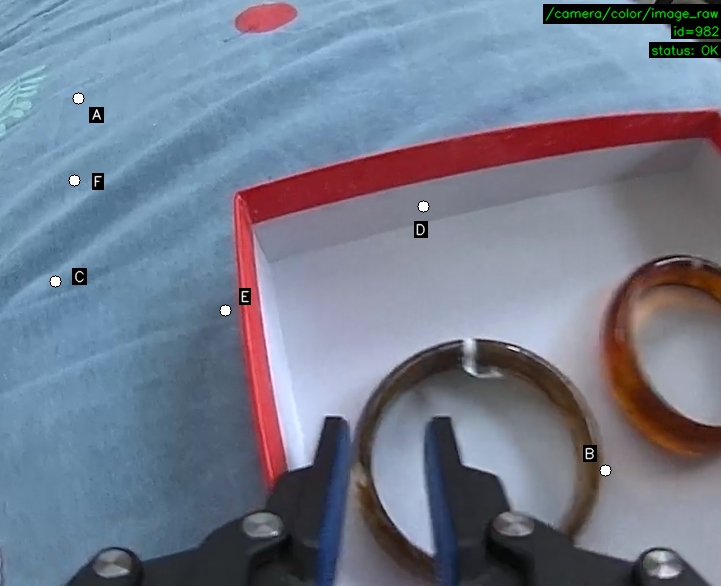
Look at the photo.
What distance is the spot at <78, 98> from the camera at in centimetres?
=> About 26.4cm
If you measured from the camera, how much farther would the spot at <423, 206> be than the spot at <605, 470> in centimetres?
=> About 4.1cm
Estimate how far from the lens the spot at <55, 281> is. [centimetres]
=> About 18.1cm
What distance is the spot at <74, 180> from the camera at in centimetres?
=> About 21.5cm
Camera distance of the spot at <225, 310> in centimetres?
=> About 17.1cm
